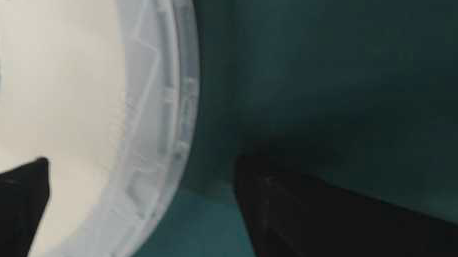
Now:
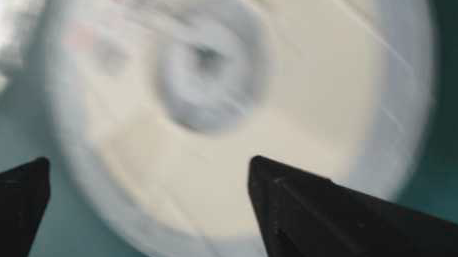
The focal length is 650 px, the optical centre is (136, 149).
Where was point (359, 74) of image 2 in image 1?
[91, 5]
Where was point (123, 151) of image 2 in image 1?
out of view
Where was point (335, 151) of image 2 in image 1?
[105, 115]
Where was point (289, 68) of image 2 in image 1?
[13, 25]
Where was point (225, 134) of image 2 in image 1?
out of view
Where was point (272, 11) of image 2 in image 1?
out of view
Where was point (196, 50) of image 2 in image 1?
out of view
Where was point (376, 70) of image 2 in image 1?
out of view
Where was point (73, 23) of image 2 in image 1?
out of view
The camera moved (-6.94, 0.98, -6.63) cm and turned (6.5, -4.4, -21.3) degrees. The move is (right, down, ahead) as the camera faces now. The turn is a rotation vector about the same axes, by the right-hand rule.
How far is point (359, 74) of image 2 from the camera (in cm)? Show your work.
Match in image 1: (91, 5)
Lens distortion: small
With the camera's turn undone = (91, 5) rotated by (-6.5, 4.4, 21.3) degrees = (181, 82)
Shift in x = 181 - 359 = -178 px
Pixels from centre = 181 - 136 = 45 px
Depth = (focal length × move right - pixels from centre × move ahead) / shift = (650 × (-6.94) - 45 × (-6.63)) / (-178) = (-4511 - (-298.35)) / (-178) = -4212.65 / (-178) = 23.7 cm
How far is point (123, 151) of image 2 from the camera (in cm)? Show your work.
Match in image 1: out of view, so can't triangulate
Estimated depth ≈ 30.4 cm
